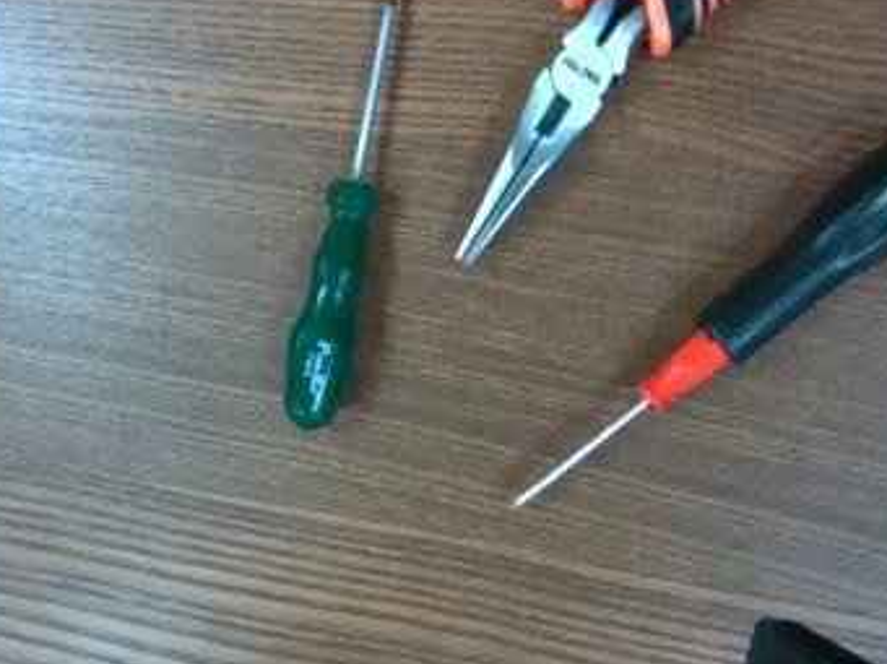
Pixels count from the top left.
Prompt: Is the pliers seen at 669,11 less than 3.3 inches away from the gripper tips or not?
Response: no

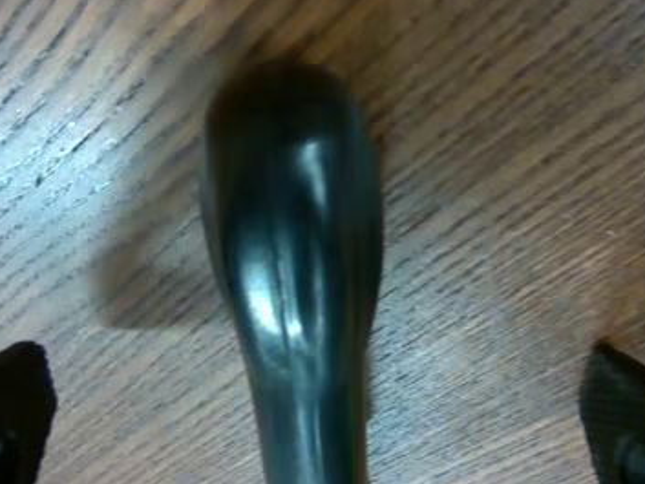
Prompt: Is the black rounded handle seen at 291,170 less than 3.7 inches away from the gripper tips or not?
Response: yes

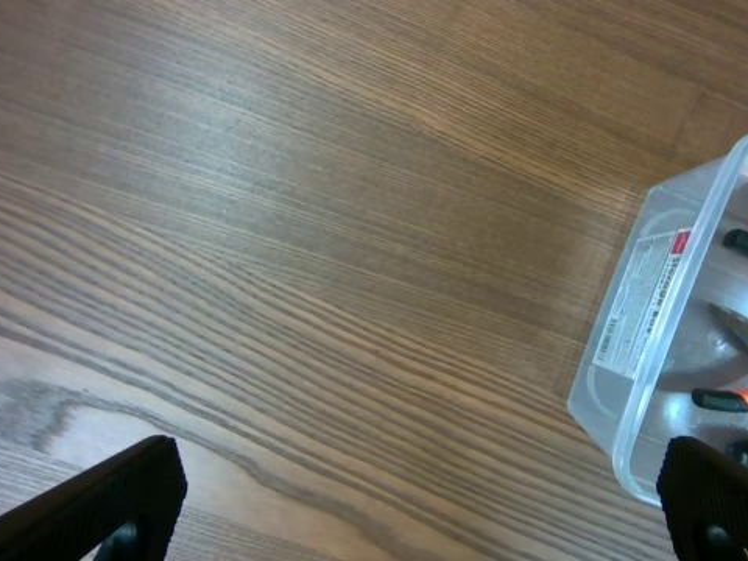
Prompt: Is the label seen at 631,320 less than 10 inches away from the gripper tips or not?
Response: yes

